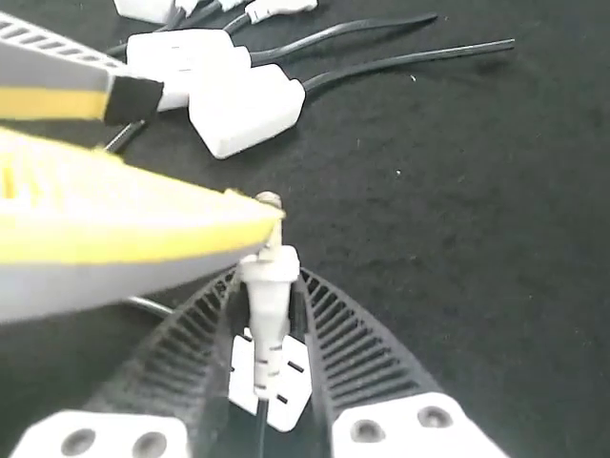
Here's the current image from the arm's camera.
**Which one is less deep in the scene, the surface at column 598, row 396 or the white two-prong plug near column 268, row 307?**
The white two-prong plug near column 268, row 307

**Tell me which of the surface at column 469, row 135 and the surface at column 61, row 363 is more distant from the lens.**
The surface at column 469, row 135

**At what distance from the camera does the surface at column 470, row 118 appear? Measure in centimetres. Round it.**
24 cm

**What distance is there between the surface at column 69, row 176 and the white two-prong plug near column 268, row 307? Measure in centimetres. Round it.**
6 cm

